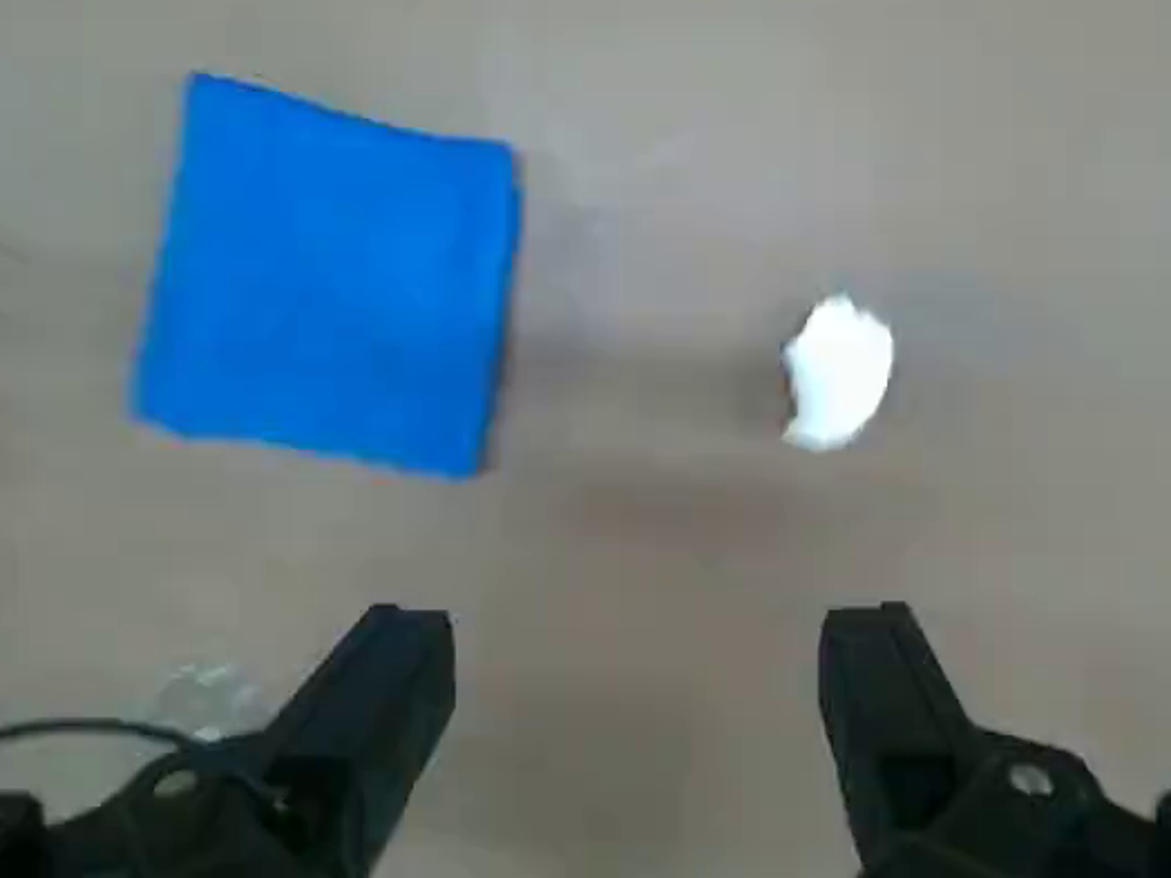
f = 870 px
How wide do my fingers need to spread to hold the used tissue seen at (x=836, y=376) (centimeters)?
6.1 centimeters
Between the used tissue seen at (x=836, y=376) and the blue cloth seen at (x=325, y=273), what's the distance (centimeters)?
27.9 centimeters
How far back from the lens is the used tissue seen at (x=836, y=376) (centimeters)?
47.2 centimeters
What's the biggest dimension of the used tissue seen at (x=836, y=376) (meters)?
0.087 meters
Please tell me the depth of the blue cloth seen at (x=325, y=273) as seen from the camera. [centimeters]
45.6 centimeters
